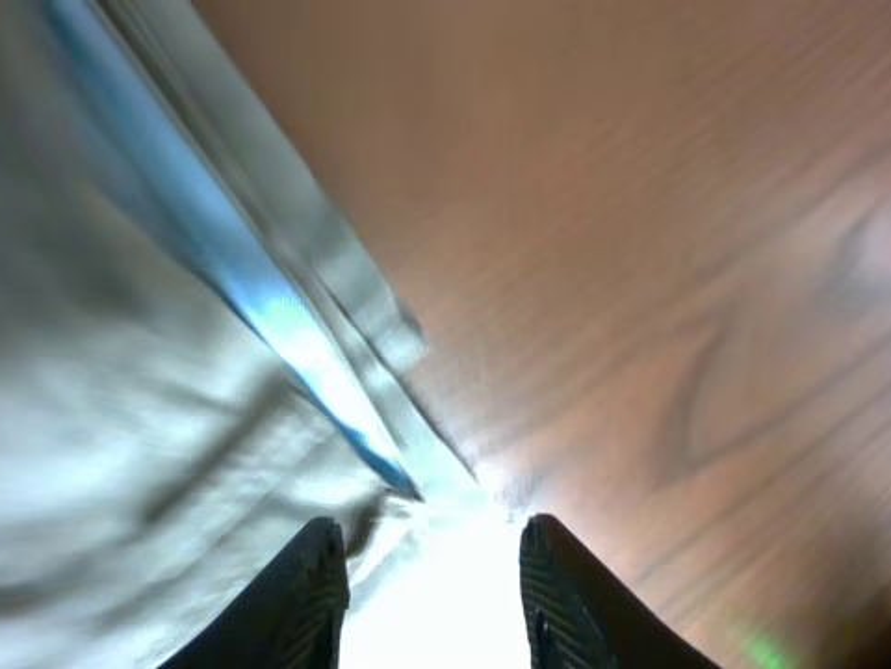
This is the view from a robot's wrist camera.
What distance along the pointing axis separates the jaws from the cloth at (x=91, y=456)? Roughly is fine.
It's 5 centimeters.
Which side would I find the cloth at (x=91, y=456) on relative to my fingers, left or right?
It's left for the cloth at (x=91, y=456).
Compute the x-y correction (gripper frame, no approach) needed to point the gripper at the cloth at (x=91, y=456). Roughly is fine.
It's 9 centimeters left and 2 centimeters down in the gripper's frame.
